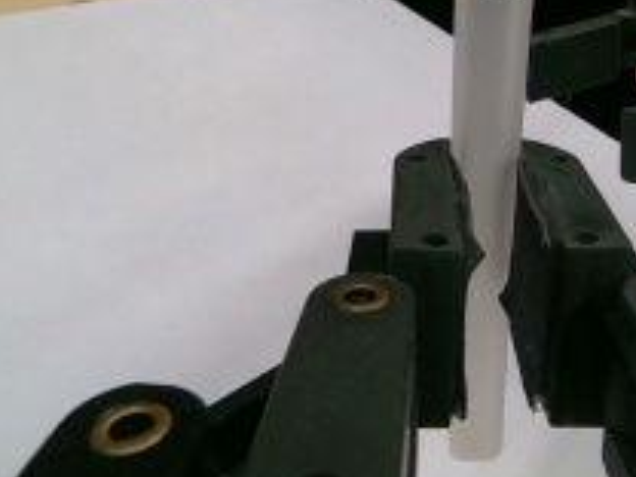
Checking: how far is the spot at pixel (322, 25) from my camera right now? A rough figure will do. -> The depth is 519 millimetres.
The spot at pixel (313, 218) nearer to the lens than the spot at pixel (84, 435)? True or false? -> False
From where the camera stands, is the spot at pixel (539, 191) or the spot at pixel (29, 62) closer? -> The nearer one is the spot at pixel (539, 191).
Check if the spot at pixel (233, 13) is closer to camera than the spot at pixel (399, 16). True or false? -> True
